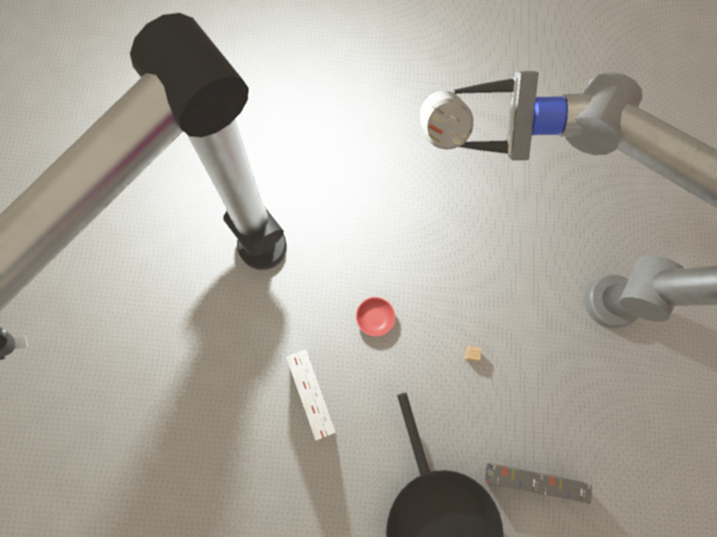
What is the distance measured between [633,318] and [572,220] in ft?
0.881

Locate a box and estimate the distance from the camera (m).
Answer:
(311,395), 1.004 m

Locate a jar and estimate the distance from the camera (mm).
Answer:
[446,120], 827 mm

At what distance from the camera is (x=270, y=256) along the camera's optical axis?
112.8 cm

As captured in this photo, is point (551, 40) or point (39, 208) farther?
point (551, 40)

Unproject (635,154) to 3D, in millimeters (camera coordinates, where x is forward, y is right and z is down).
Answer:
(825, 458, -189)

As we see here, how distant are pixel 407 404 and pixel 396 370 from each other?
0.338 feet

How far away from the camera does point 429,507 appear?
3.450 feet

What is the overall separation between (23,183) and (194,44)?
2.976 ft

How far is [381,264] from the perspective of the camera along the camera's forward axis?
117.6 centimetres

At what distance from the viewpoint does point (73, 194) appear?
503mm

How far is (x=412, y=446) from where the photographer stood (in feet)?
3.396

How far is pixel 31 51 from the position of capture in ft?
4.104

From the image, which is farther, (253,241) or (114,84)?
(114,84)

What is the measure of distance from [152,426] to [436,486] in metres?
0.615

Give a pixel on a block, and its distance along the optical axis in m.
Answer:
(473, 353), 1.111 m

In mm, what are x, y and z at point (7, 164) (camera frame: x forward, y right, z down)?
(1177, -827, -246)

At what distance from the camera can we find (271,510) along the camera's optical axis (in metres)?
1.035

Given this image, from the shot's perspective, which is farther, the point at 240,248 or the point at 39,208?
the point at 240,248

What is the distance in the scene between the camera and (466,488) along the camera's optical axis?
1059mm

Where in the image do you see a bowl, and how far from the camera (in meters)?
(375, 316), 1.141 meters
